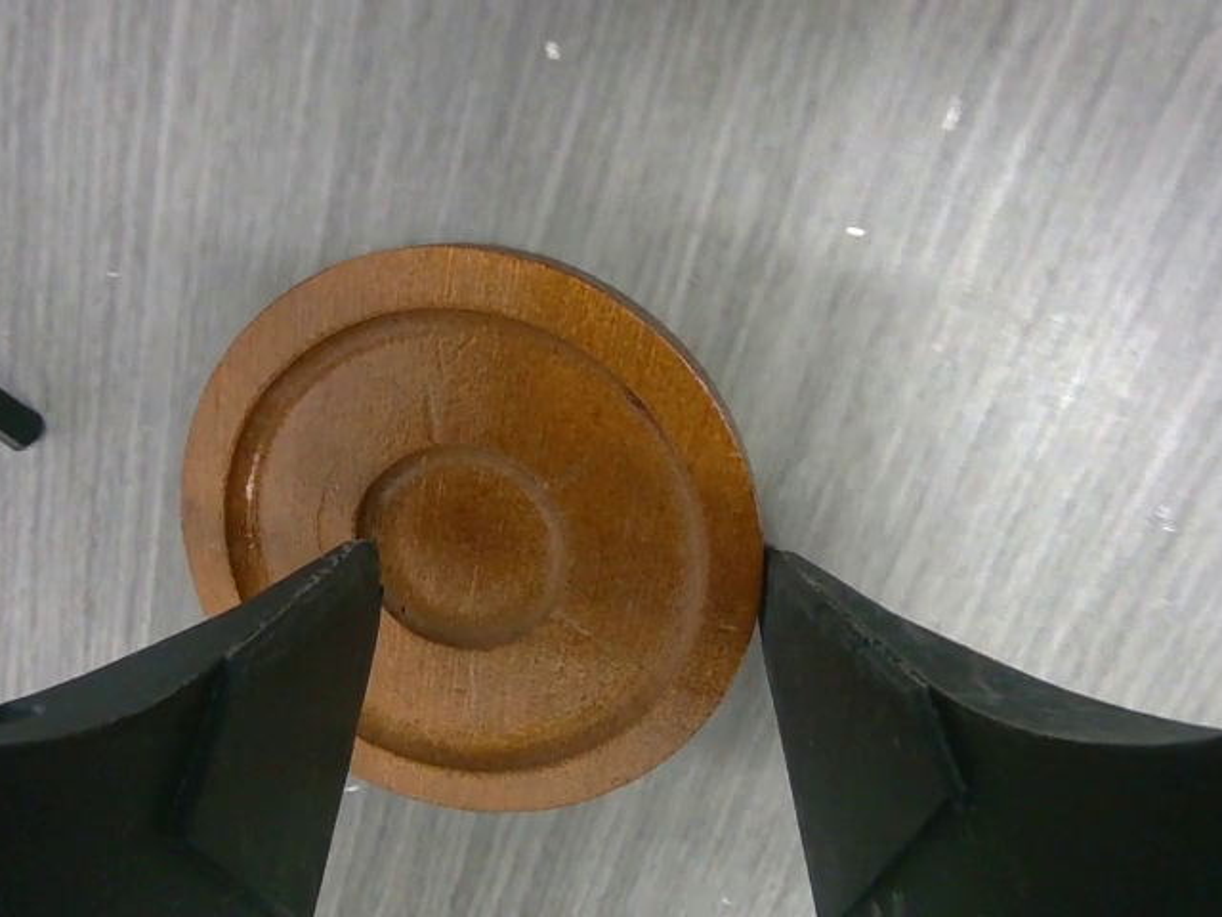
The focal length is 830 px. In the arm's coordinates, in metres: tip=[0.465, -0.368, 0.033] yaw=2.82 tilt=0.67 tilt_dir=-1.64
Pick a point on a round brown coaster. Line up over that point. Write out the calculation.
Round brown coaster: at (535, 432)
Spot straight below the gripper: (566, 562)
Offset right in the picture ≈ -0.006 m
Offset up in the picture ≈ 0.024 m
Picture right, in the arm's axes = (cos(yaw), sin(yaw)) = (cos(2.82), sin(2.82)) = (-0.949, 0.316)
Picture up, in the arm's axes = (-sin(yaw), cos(yaw)) = (-0.316, -0.949)
Move = offset right × picture right + offset up × picture up = -0.006 × (-0.949, 0.316) + 0.024 × (-0.316, -0.949) = (-0.002, -0.025) m
Target = tip + move = (0.465, -0.368) + (-0.002, -0.025) = (0.463, -0.393) m
Distance to move = √((-0.002)² + (-0.025)²) = 0.025 m
Lined up already (within 0.02 m)? 0.025 ≥ 0.02, so no
